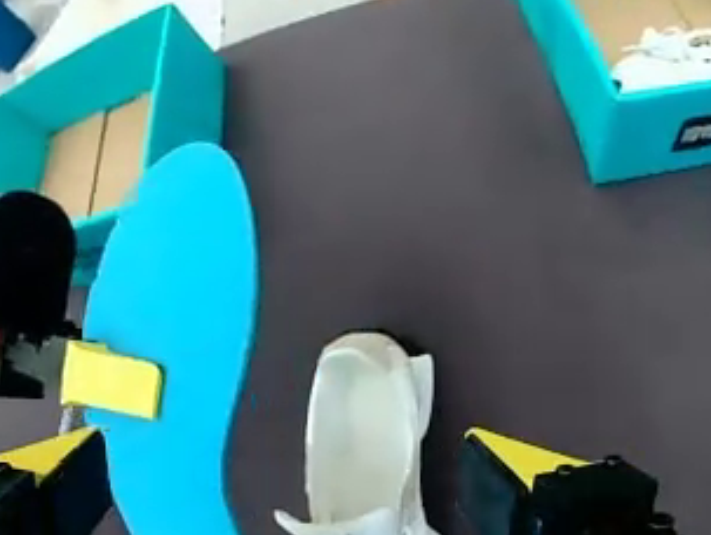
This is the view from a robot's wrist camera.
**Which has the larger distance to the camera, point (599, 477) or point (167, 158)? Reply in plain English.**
Point (167, 158), it's more distant.

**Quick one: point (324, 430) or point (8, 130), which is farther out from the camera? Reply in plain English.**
Looks like point (8, 130).

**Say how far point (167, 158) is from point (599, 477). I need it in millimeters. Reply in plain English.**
~204 mm

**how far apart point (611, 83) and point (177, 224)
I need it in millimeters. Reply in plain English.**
roughly 328 mm

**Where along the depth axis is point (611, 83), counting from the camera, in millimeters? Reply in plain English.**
Looks like 326 mm.

